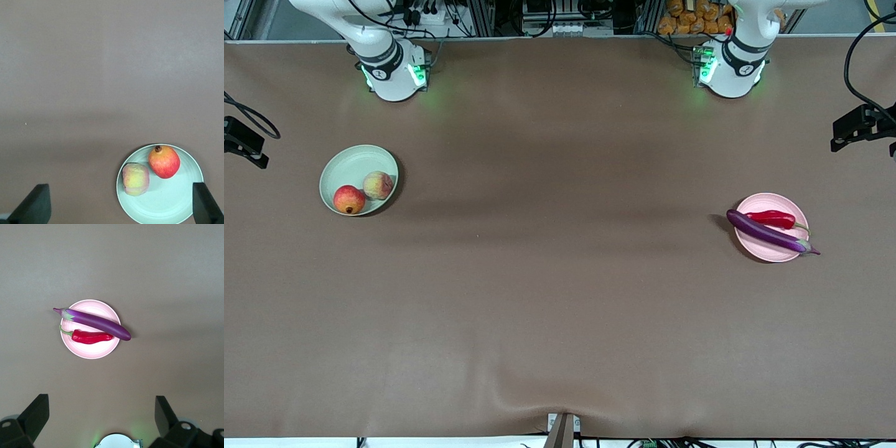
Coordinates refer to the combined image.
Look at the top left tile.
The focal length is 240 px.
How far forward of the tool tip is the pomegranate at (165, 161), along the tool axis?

37.9 centimeters

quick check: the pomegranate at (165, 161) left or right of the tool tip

Right

